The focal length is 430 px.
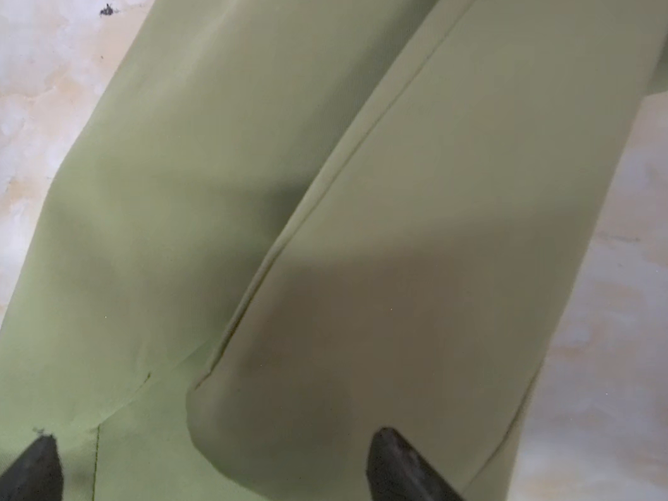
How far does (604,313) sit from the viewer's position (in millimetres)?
175

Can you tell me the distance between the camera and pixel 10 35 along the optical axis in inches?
7.69

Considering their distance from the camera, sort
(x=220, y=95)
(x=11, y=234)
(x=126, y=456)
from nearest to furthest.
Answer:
1. (x=220, y=95)
2. (x=126, y=456)
3. (x=11, y=234)

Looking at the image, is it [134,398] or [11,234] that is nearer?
[134,398]

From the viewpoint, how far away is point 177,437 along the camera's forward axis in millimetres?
162

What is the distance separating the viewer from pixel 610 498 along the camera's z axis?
0.169m

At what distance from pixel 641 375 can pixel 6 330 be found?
0.224 meters

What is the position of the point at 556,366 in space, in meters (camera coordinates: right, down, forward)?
(0.070, 0.035, 0.173)

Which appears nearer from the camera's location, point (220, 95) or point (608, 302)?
point (220, 95)

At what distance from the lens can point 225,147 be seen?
0.144 metres

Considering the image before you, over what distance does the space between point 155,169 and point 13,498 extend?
0.103m

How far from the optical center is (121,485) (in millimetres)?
159

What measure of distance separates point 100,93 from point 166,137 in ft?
0.276

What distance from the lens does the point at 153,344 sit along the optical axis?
0.157 m

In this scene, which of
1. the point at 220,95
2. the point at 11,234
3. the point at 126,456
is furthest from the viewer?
the point at 11,234

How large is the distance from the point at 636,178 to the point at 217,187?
0.145m

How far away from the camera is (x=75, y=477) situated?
0.158 m

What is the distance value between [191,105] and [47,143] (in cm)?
10.8

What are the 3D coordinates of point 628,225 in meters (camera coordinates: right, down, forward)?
(0.095, -0.009, 0.178)

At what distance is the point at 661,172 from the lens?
0.180 meters

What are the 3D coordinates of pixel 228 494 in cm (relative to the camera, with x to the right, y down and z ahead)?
(-4.1, 8.5, 16.1)

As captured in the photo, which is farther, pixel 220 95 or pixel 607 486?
pixel 607 486

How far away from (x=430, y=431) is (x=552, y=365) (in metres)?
0.052
